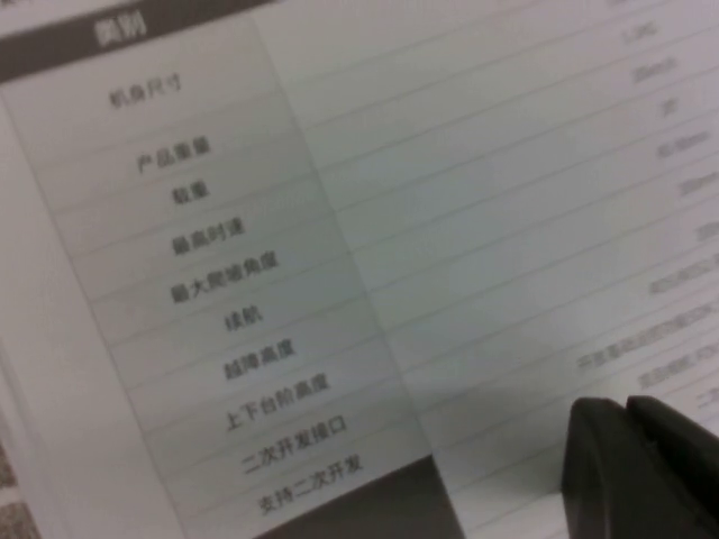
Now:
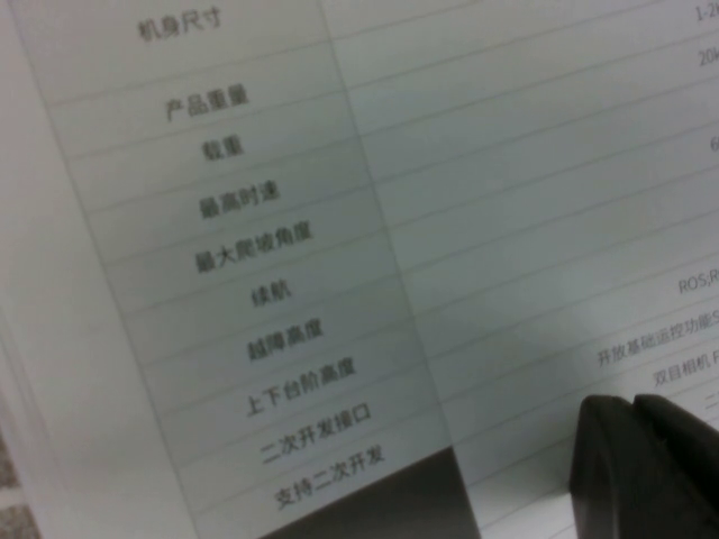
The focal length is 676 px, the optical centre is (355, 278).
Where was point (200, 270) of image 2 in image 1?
[175, 301]
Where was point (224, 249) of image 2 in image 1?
[196, 281]
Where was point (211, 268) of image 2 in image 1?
[186, 299]
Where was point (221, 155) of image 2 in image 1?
[189, 199]
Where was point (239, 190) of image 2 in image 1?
[207, 228]
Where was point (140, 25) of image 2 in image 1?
[111, 95]
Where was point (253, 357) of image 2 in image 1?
[229, 377]
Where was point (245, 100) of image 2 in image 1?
[208, 149]
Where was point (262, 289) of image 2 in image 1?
[234, 314]
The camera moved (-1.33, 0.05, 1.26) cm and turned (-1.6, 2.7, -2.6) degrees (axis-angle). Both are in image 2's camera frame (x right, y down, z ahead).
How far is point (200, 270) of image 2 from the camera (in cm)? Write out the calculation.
Match in image 1: (175, 301)
Lens distortion: small
Without the rotation = (175, 301) rotated by (1.6, -2.7, 2.6) degrees = (140, 273)
Disparity in x = 140 - 200 = -60 px
Pixels from centre = 140 - 355 = -215 px
Depth = (focal length * move right - pixels from centre * move ahead) / disparity = (676 * (-1.33) - (-215) * 1.26) / (-60) = (-899.08 - (-270.9)) / (-60) = -628.18 / (-60) = 10.5 cm
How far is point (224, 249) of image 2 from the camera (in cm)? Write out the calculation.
Match in image 1: (196, 281)
Lens distortion: small
Without the rotation = (196, 281) rotated by (1.6, -2.7, 2.6) degrees = (162, 254)
Disparity in x = 162 - 224 = -62 px
Pixels from centre = 162 - 355 = -193 px
Depth = (focal length * move right - pixels from centre * move ahead) / disparity = (676 * (-1.33) - (-193) * 1.26) / (-62) = (-899.08 - (-243.18)) / (-62) = -655.9 / (-62) = 10.6 cm
